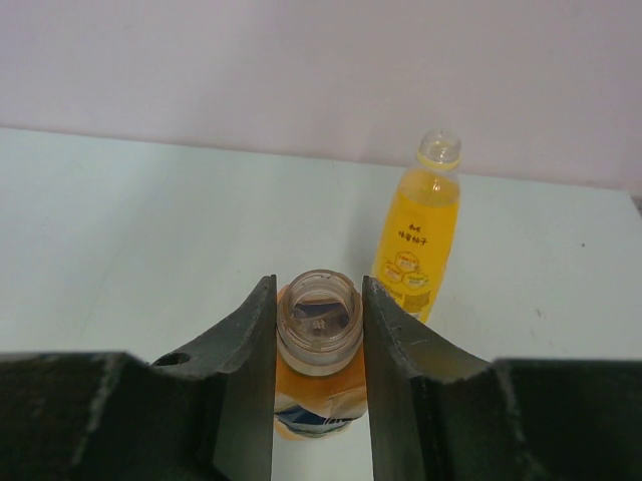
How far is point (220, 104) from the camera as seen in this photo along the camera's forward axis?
57.8cm

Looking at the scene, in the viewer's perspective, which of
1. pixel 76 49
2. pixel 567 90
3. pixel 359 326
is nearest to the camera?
pixel 359 326

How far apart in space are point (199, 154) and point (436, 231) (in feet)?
1.471

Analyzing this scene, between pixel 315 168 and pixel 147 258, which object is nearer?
pixel 147 258

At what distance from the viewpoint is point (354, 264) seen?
474mm

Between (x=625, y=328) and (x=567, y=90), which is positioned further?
(x=567, y=90)

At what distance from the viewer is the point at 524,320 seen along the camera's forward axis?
0.421 m

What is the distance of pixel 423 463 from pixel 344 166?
0.557 m

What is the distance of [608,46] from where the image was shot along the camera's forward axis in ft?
1.455

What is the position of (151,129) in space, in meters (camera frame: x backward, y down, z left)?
(-0.631, -0.183, 0.281)

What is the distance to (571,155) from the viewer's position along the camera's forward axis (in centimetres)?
54.7

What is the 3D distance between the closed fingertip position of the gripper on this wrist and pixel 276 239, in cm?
35.6

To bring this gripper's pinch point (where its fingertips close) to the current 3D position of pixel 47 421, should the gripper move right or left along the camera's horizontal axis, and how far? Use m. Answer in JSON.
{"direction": "left", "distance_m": 0.021}

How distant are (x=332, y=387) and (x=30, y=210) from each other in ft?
1.868

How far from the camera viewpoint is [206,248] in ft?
1.606

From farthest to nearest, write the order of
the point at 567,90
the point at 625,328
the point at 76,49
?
the point at 76,49, the point at 567,90, the point at 625,328

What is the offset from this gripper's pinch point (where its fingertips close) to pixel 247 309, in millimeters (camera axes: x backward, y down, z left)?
(39, 2, 21)

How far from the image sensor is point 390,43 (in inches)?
18.85

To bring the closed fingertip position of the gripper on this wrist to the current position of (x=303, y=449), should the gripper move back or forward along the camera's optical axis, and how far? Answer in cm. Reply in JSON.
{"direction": "forward", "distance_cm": 18.5}

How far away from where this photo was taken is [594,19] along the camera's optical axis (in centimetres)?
42.7

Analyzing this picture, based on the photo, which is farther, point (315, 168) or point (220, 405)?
point (315, 168)

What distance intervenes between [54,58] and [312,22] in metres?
0.391

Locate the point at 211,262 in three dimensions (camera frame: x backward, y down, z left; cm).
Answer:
(-47.4, 2.3, 13.8)

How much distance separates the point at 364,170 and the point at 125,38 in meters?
0.377

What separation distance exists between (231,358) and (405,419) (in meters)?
0.035

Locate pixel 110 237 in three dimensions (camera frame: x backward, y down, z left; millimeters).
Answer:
(-501, -7, 276)

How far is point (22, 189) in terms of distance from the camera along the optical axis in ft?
1.847
